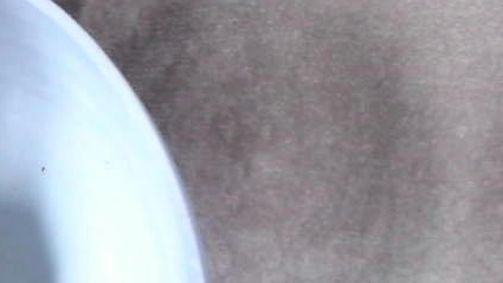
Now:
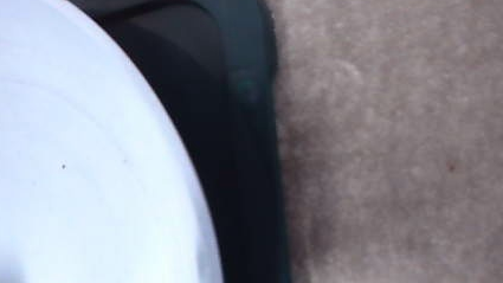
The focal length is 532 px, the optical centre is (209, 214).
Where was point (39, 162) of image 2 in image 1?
out of view
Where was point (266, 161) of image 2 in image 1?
out of view
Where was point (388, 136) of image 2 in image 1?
out of view
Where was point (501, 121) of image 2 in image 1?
out of view
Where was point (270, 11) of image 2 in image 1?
out of view
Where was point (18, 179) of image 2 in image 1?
out of view
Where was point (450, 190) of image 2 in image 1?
out of view
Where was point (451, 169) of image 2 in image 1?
out of view
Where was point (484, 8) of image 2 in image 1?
out of view
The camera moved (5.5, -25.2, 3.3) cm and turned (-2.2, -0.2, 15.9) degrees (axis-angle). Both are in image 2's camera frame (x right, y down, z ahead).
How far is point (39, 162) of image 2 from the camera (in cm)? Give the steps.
In image 1: out of view, so can't triangulate
Depth ≈ 17.3 cm
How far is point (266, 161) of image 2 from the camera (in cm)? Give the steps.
In image 1: out of view, so can't triangulate
Depth ≈ 14.3 cm
